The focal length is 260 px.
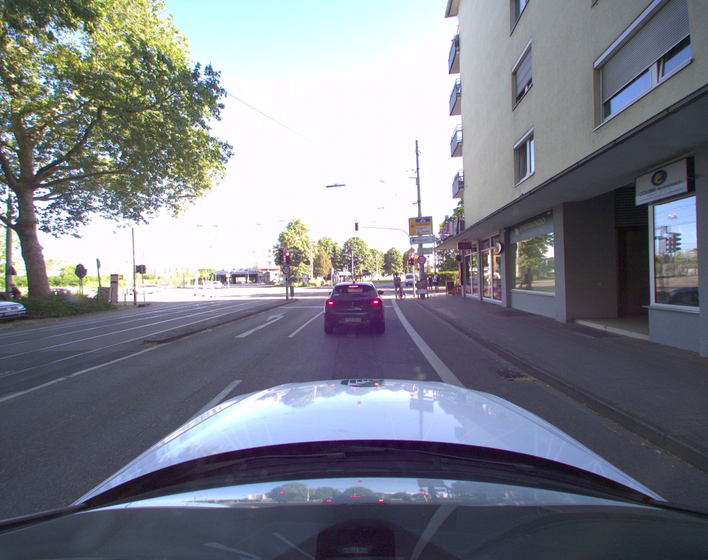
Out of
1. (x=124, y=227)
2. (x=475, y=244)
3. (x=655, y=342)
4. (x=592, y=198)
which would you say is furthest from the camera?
(x=124, y=227)

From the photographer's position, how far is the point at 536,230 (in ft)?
28.1

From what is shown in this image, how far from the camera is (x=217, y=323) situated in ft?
28.8

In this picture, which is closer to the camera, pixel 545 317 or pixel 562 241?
pixel 562 241

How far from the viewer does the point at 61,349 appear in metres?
6.15

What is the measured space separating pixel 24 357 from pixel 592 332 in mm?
12012

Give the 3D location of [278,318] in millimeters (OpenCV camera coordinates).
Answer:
(-3161, 1546, 10395)

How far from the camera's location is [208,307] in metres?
15.4

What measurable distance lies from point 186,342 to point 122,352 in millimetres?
1200

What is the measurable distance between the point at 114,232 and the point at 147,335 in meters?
18.8

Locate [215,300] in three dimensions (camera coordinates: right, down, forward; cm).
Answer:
(-1194, 180, 2197)

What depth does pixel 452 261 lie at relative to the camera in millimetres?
37983

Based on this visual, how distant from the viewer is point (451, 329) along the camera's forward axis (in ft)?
25.0

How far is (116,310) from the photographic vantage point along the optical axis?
641 inches

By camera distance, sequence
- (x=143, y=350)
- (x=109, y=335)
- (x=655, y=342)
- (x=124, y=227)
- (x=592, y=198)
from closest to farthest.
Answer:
(x=655, y=342)
(x=143, y=350)
(x=592, y=198)
(x=109, y=335)
(x=124, y=227)

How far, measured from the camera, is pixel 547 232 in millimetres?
8047

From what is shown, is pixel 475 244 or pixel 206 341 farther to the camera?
pixel 475 244

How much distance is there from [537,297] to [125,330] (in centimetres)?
1336

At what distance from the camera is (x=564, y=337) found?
5597 millimetres

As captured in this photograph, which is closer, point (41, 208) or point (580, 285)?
point (580, 285)

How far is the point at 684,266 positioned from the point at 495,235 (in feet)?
25.2

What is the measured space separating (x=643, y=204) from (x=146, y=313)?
1830 centimetres

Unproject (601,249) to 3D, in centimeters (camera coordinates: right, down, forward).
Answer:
(637, -75, 696)
